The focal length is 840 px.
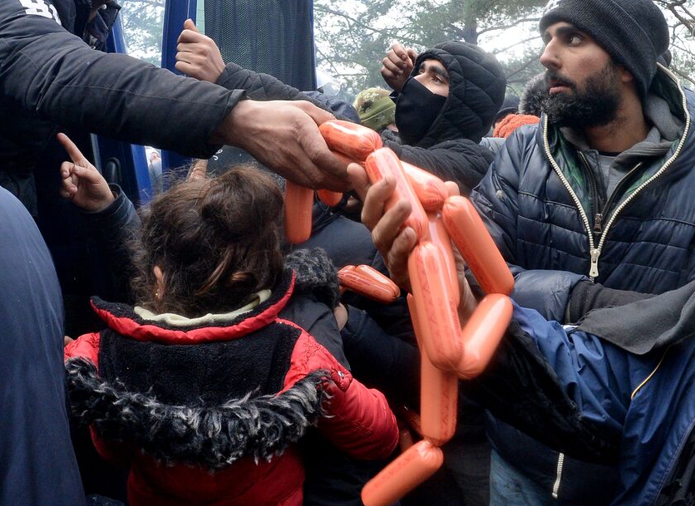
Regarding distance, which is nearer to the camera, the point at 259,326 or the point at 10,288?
the point at 10,288

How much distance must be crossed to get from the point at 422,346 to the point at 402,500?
2.14m

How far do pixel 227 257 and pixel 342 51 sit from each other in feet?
54.5

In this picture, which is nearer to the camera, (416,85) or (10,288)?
(10,288)

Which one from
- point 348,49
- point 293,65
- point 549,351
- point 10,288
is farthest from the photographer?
point 348,49

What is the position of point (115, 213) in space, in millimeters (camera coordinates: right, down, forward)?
(-840, -142, 3206)

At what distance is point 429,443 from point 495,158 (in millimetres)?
1838

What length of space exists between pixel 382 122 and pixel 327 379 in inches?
104

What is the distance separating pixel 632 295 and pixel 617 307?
0.60m

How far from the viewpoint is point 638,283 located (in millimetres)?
2729

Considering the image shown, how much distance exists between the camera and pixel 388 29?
57.5 ft

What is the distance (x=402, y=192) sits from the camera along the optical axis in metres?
1.50

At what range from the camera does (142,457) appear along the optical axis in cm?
202

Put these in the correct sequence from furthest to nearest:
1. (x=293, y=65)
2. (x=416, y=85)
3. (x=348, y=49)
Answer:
(x=348, y=49)
(x=293, y=65)
(x=416, y=85)

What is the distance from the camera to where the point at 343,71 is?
18.2m

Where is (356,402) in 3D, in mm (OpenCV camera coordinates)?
(22, 367, 2058)

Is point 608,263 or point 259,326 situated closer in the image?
point 259,326

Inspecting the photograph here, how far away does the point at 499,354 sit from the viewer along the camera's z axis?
1.81 metres

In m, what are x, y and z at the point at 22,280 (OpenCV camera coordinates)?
(-0.53, 0.05, 1.45)

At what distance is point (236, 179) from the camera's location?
2.18 m

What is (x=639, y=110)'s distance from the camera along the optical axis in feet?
9.80

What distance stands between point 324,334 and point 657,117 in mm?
1492

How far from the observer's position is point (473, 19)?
14.7m
